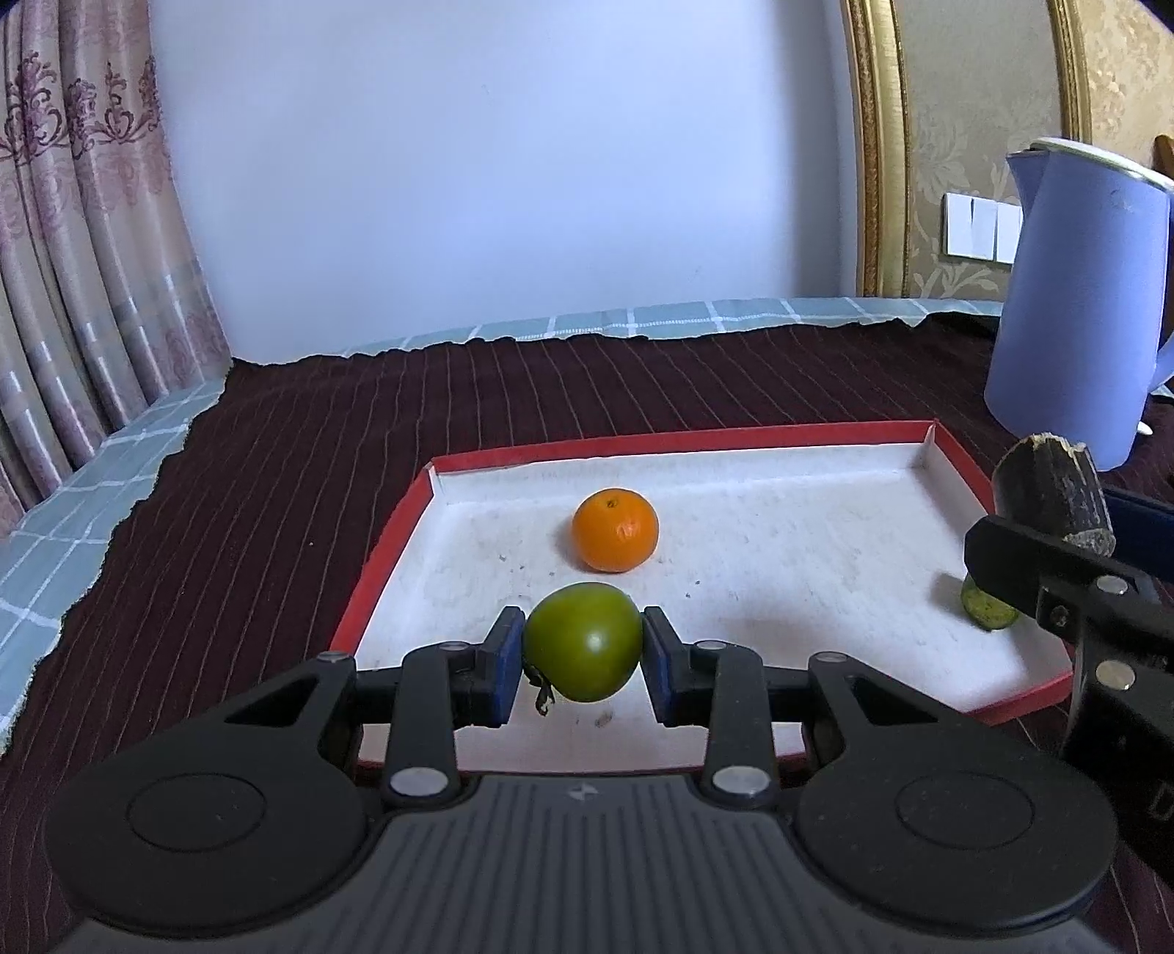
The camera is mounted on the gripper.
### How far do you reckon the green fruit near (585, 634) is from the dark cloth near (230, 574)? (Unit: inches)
Just about 11 inches.

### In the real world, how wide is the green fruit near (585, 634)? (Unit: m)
Probably around 0.03 meters.

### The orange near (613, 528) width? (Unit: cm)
That'd be about 4 centimeters.

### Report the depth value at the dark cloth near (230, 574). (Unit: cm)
30 centimeters from the camera.

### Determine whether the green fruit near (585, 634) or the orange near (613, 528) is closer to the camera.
The green fruit, by the look of it.

